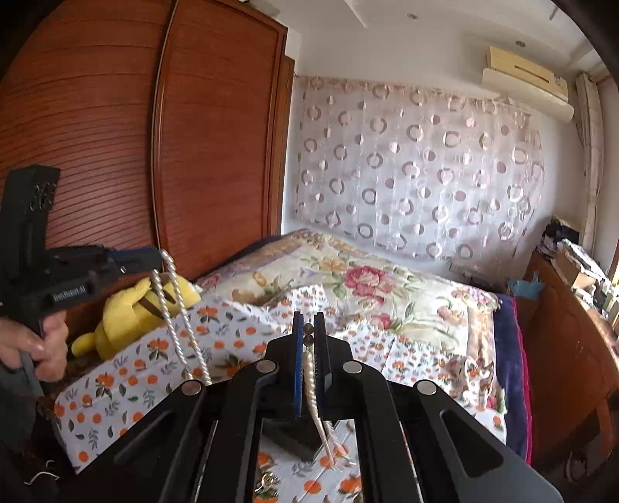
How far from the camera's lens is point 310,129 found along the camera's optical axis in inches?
80.29

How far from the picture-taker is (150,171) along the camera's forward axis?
732 mm

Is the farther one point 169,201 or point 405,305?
point 405,305

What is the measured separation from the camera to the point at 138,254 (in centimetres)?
16.6

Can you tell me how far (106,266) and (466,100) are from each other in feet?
7.366

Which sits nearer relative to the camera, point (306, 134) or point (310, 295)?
point (310, 295)

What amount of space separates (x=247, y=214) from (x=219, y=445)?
132.9cm

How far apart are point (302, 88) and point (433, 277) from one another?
2.065 m

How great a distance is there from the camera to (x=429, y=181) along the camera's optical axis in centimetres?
171.2

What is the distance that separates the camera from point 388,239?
2.075 metres

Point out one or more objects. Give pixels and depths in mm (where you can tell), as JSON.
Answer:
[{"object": "dark box", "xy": [292, 437], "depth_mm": 223}, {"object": "pearl necklace", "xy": [310, 372]}]

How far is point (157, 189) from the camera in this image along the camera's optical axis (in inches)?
29.73

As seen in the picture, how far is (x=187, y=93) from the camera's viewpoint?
27.23 inches

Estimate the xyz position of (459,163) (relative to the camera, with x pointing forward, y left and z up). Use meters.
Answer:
(1.518, -1.216, 0.789)

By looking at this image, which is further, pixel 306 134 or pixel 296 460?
pixel 306 134

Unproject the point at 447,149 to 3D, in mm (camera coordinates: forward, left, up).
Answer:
(1530, -1123, 904)

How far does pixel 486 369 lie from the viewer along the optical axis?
626mm

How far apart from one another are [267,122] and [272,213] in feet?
1.964
